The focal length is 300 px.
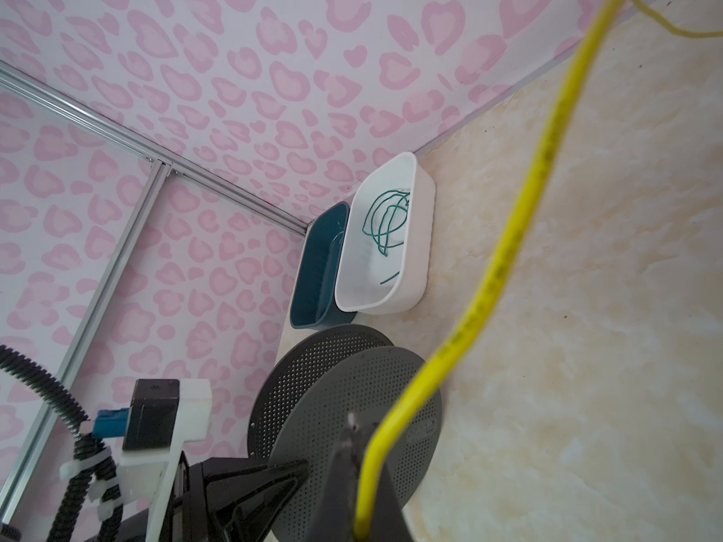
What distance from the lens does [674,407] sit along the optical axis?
8.63 inches

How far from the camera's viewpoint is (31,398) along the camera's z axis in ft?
1.85

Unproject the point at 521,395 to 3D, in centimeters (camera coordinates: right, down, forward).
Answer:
(15.6, 11.5, 29.9)

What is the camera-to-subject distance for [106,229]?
2.225 feet

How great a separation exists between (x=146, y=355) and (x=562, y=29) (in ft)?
3.07

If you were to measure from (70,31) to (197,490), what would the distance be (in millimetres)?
734

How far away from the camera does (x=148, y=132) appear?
709 mm

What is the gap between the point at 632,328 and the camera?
251 millimetres

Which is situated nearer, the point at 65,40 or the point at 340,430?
the point at 340,430

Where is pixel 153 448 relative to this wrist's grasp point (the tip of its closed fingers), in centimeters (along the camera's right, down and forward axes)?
(-12.1, 4.8, 8.3)

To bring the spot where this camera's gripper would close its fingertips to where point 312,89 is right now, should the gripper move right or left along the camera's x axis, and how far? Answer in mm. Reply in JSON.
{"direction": "left", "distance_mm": 85}

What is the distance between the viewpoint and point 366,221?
578mm

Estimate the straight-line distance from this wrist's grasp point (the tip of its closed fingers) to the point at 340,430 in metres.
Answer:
0.19

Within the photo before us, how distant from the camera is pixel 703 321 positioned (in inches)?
8.74

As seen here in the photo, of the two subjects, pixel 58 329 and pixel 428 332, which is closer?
pixel 428 332

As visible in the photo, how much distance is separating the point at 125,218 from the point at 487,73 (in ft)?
2.62

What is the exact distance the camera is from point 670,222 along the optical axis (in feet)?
0.84

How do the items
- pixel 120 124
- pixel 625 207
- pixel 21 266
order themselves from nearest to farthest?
pixel 625 207 → pixel 21 266 → pixel 120 124

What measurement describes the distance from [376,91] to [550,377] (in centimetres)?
47.1

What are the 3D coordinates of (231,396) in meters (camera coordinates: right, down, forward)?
(-0.338, 0.307, 0.781)

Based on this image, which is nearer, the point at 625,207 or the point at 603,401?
the point at 603,401

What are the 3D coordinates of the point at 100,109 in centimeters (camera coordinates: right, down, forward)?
(-58.7, -33.9, 67.1)

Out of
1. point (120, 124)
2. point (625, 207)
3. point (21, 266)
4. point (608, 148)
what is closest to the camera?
point (625, 207)

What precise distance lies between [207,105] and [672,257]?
0.74 metres

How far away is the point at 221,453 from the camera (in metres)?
0.74

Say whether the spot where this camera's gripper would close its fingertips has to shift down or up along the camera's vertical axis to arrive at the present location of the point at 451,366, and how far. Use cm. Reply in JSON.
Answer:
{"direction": "up", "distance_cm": 2.8}

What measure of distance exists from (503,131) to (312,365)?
0.39 meters
